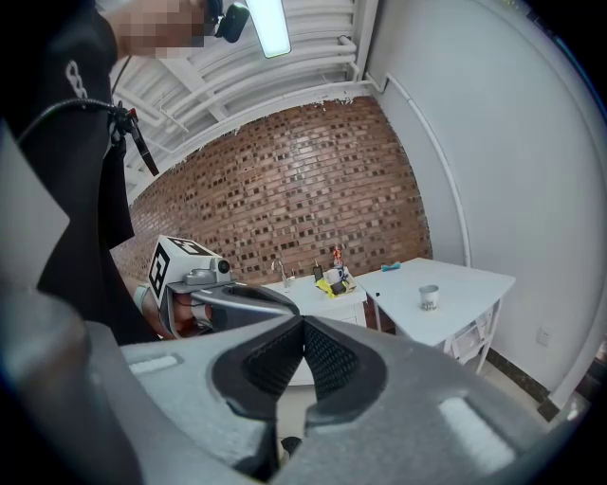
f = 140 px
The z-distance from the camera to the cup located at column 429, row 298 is 399 millimetres.
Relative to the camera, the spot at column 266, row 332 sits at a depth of 80 millimetres.
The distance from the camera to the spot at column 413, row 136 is 880 millimetres.
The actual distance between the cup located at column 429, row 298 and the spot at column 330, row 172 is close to 1119 millimetres.
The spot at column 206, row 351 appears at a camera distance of 48 millimetres.
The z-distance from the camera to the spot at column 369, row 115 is 1102 millimetres.
